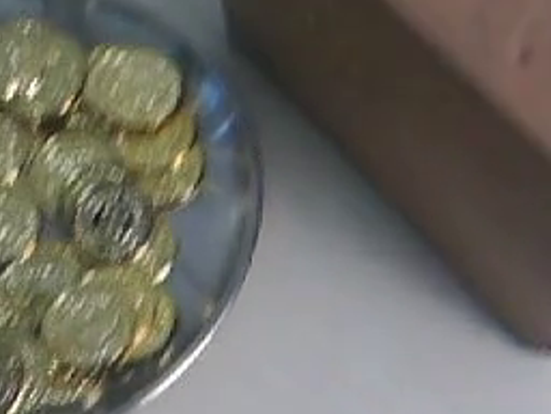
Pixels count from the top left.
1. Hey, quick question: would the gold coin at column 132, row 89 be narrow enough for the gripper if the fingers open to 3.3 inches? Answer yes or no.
yes
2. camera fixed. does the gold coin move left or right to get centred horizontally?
right
